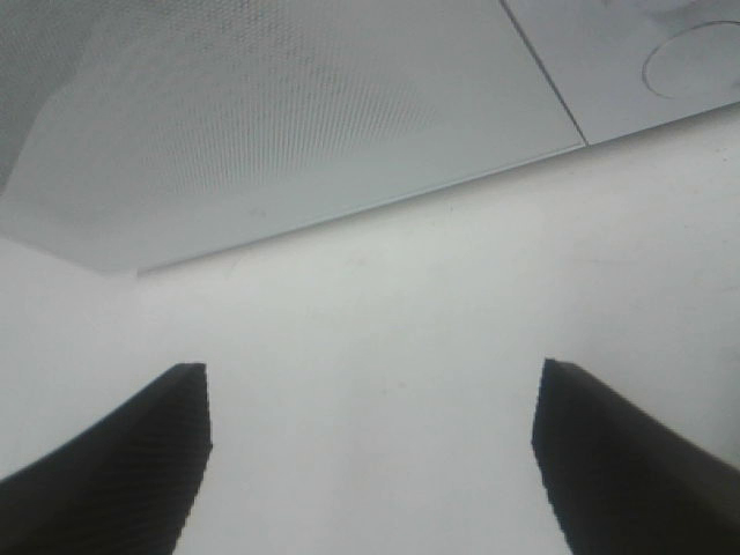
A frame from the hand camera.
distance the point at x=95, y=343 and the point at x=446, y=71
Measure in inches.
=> Approximately 13.7 in.
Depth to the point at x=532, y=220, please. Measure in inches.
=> 10.5 in from the camera.
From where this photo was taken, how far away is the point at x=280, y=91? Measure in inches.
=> Estimated at 9.1 in.
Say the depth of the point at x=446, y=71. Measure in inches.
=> The camera is 8.4 in from the point at x=446, y=71.
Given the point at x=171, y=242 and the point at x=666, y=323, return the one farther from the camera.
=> The point at x=171, y=242 is the more distant one.
